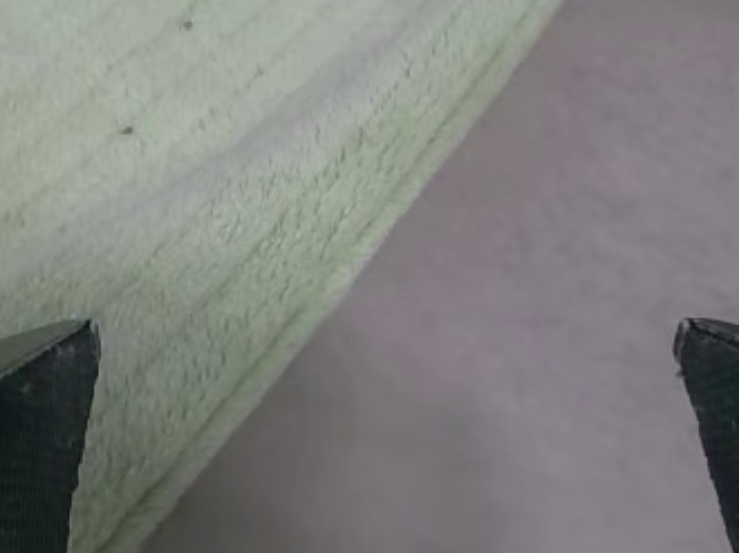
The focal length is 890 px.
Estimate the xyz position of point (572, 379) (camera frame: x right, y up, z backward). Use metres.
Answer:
(0.040, -0.021, -0.181)

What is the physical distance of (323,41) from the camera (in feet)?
0.665

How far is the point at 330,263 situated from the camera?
0.546 ft

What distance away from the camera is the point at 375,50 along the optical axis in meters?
0.206

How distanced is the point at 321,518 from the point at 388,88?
0.099 meters

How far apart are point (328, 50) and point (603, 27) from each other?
0.307 feet

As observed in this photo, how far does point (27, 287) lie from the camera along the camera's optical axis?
13.9 cm

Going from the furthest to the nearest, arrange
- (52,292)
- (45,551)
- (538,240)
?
(538,240), (52,292), (45,551)

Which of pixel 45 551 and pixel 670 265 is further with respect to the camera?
pixel 670 265

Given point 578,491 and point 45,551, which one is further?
point 578,491

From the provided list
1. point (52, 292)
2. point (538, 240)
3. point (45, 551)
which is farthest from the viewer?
point (538, 240)

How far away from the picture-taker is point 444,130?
20.5cm

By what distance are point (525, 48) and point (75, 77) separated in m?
0.116

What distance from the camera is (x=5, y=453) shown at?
0.073 meters

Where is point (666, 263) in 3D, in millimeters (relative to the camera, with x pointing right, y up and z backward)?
(68, 3, -208)

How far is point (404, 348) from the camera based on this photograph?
0.172m

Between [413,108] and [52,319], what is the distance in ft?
0.322

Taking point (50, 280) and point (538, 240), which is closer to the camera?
point (50, 280)

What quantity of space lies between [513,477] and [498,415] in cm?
1.3

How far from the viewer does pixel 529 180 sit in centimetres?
21.0

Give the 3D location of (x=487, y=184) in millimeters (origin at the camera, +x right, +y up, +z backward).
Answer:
(27, 21, -205)

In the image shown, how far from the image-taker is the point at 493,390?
0.569ft
